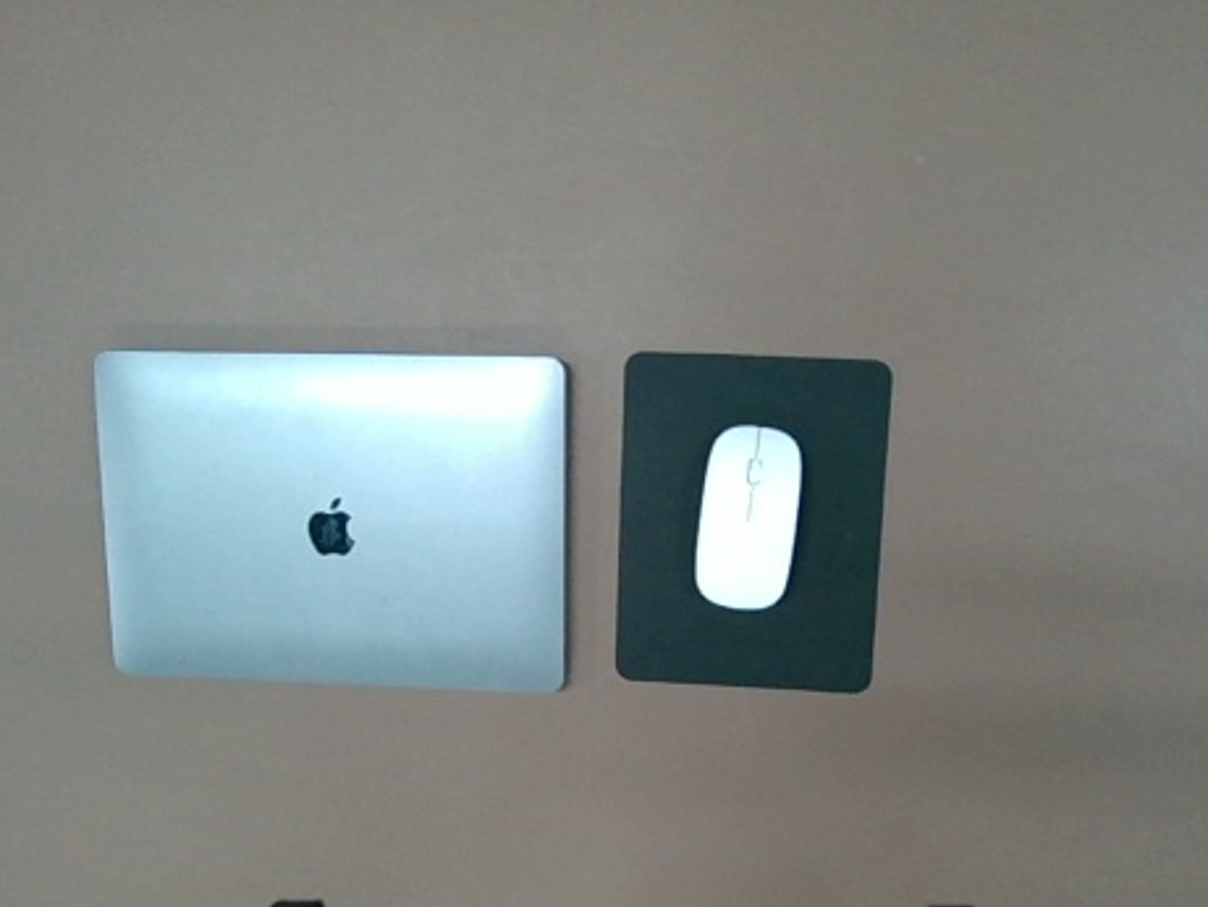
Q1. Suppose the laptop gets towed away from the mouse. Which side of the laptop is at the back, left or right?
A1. Right.

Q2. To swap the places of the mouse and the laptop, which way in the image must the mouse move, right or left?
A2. Left.

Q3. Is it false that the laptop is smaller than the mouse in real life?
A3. Yes.

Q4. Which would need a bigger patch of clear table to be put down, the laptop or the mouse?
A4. The laptop.

